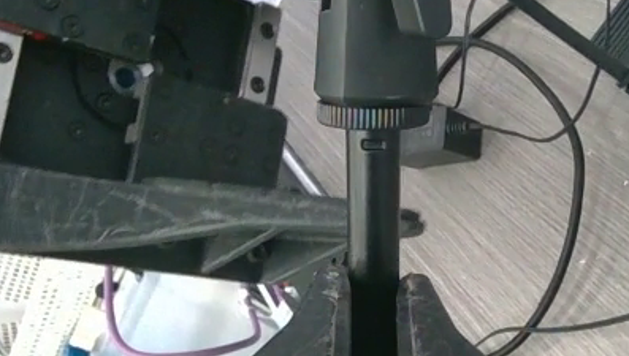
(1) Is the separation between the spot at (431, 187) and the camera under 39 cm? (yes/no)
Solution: no
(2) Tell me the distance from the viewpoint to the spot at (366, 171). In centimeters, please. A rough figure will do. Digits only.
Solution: 12
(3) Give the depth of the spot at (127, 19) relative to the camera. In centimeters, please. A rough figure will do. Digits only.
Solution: 21
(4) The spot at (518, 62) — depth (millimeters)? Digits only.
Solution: 489
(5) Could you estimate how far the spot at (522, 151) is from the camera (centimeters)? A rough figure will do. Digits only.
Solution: 47
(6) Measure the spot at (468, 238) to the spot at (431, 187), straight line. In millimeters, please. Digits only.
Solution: 60
